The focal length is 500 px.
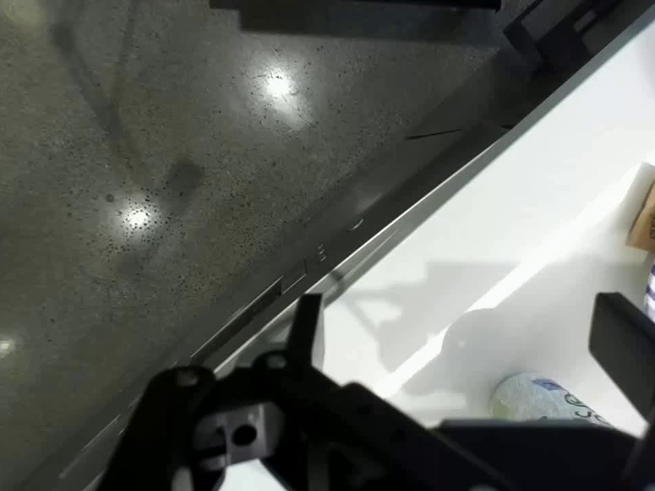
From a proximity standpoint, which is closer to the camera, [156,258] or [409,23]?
[409,23]

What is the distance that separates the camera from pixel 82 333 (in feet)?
4.377

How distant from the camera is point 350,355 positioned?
0.378 metres

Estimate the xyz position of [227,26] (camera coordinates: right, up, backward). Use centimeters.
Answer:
(-22.6, 50.1, -116.7)

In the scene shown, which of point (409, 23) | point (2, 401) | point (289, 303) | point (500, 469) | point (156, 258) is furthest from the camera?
point (2, 401)

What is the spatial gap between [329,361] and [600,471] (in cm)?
30.7

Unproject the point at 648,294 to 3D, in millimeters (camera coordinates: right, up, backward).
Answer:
(219, -33, -325)

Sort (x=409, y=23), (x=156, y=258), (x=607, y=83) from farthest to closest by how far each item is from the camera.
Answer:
(x=156, y=258) → (x=409, y=23) → (x=607, y=83)

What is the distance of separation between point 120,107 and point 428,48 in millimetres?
736

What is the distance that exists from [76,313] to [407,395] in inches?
46.10

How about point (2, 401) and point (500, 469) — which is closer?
point (500, 469)

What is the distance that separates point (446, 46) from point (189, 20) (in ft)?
1.953

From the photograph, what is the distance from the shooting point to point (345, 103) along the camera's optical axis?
3.946 ft

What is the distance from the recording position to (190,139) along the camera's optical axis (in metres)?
1.227

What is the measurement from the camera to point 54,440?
4.602 ft

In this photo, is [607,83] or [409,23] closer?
[607,83]

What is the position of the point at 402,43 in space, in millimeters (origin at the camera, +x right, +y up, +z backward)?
(179, 476, -1173)

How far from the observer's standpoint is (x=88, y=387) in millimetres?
1365

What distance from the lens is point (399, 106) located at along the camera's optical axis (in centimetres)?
120.1

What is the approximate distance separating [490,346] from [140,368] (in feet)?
3.861

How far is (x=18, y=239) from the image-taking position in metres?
1.288

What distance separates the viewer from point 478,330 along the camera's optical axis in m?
0.370

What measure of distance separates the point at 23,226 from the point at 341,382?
1.179 m
